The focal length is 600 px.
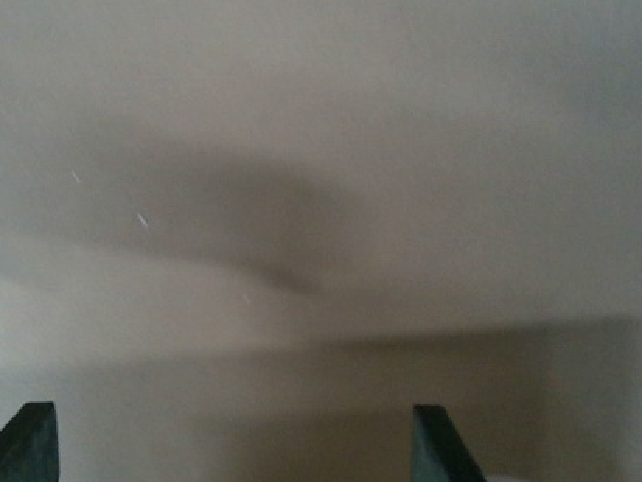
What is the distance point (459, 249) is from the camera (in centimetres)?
20.9

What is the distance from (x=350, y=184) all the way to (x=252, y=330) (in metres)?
0.071

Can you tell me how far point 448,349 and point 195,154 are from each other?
0.121m

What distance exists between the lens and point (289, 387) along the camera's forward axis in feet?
0.803

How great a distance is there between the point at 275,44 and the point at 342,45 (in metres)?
0.019

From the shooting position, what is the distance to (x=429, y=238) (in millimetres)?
206

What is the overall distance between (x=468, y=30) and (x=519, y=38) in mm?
15

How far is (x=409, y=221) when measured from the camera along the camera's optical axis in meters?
0.202

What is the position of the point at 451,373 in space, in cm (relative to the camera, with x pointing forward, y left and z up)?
(24.3, -5.0, -5.2)

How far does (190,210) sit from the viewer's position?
0.196 m

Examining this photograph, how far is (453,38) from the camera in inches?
6.61

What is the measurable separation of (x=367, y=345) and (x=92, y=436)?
0.420 feet

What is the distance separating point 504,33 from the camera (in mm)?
168

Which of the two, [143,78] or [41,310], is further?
[41,310]

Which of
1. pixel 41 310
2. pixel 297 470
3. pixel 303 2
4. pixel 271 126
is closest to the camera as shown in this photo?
pixel 303 2

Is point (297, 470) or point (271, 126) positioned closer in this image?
point (271, 126)

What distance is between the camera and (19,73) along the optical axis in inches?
6.60

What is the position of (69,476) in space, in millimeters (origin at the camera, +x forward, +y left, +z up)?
(275, 117, -109)

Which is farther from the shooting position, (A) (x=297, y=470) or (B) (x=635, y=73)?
(A) (x=297, y=470)

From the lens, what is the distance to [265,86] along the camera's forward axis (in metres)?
0.173

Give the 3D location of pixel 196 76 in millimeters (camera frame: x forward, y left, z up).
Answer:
(171, 36, 48)

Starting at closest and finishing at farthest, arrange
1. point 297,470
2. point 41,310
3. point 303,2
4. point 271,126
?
point 303,2
point 271,126
point 41,310
point 297,470
